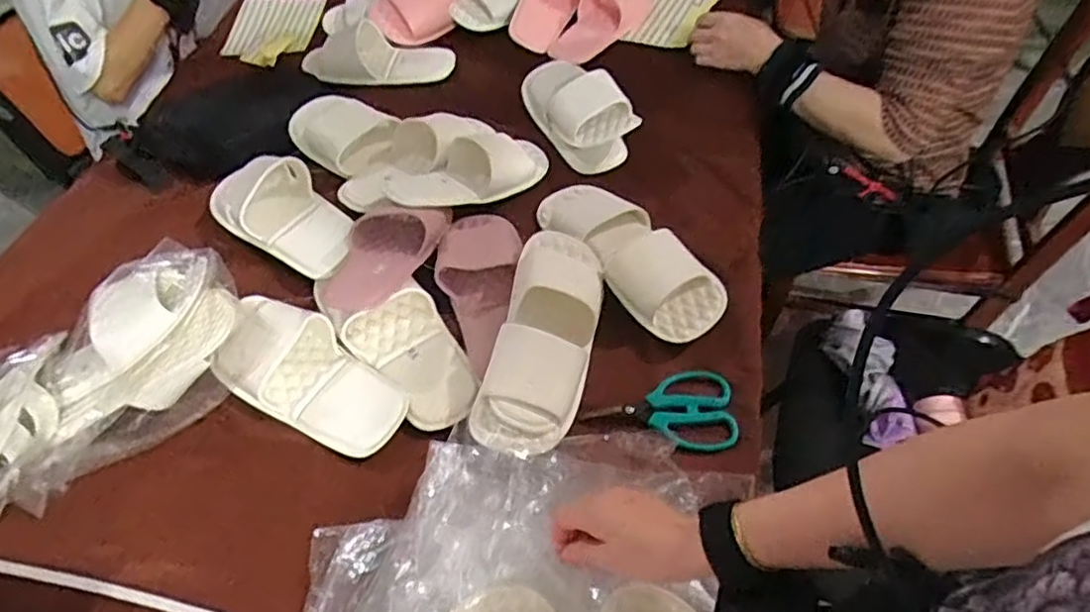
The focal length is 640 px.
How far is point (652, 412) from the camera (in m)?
0.63
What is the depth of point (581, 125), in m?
0.87
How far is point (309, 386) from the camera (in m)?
0.67
